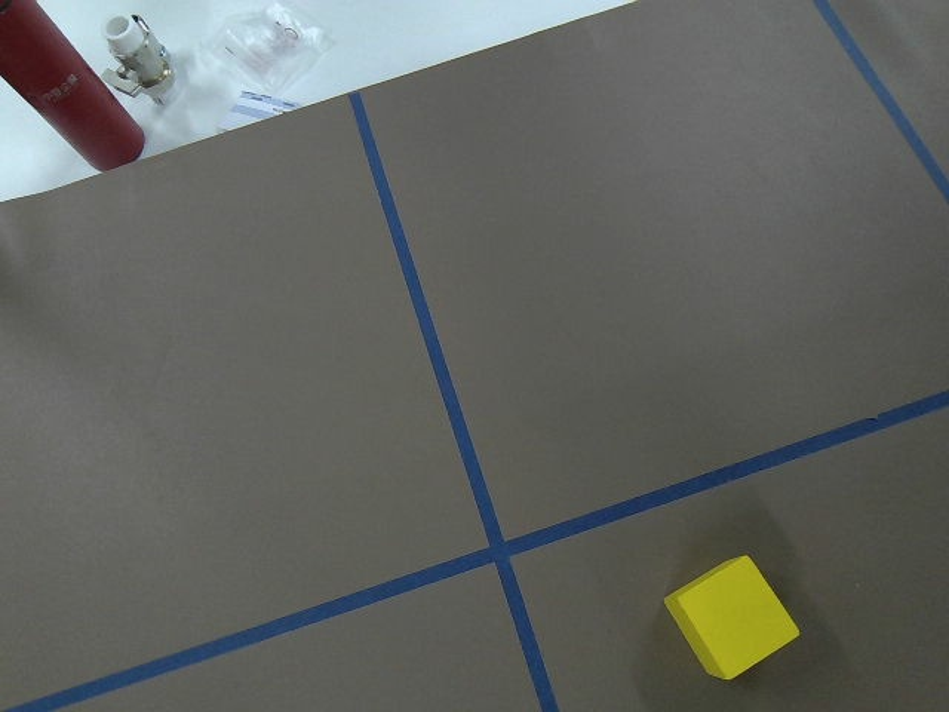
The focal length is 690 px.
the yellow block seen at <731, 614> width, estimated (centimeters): 6.3
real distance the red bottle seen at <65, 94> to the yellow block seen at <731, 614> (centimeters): 67.7
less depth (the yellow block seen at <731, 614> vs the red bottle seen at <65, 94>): yellow block
